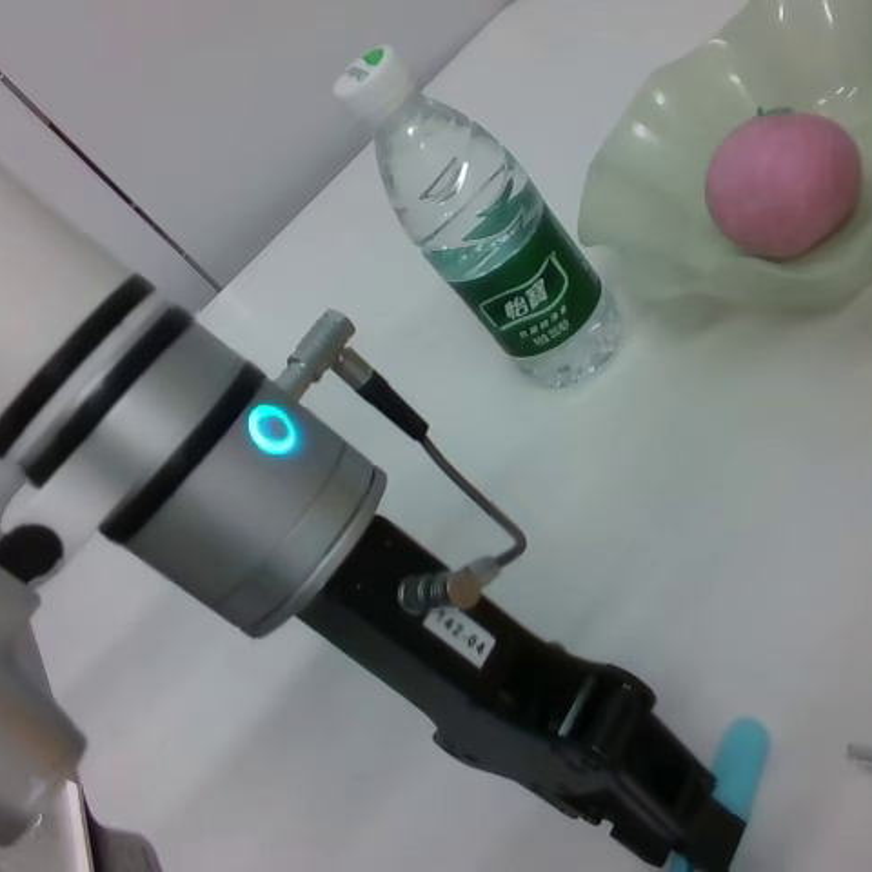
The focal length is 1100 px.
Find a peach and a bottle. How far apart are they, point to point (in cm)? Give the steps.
Peach: at (782, 182), depth ≈ 47.0 cm
Bottle: at (491, 246), depth ≈ 48.5 cm
Gap in the image plane ≈ 12.6 cm
Depth gap = 48.5 - 47.0 = 1.5 cm
Distance = sqrt(gap in the image plane^2 + depth gap^2) = sqrt(12.6^2 + 1.5^2) = 12.7 cm
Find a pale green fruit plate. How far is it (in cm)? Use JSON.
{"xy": [673, 218], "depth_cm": 54.6}
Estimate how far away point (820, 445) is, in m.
0.430
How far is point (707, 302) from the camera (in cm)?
52.6
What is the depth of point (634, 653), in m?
0.417
